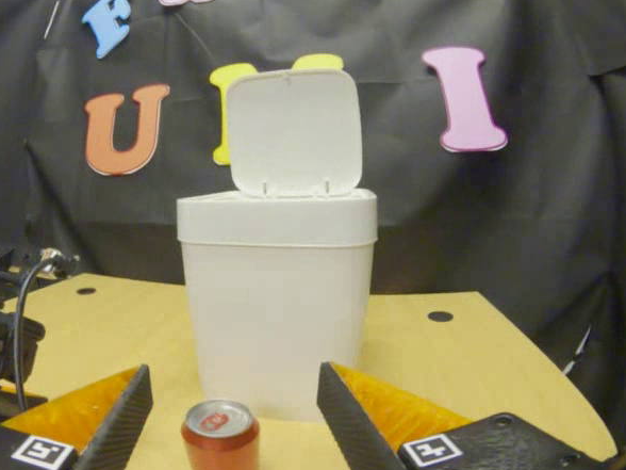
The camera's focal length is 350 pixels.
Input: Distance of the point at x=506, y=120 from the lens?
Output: 68.1 centimeters, roughly.
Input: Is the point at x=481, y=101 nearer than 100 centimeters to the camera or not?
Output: yes
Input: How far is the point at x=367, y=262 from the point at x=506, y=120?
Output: Approximately 65.1 centimeters.
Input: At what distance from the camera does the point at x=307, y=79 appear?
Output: The depth is 43.4 centimeters.
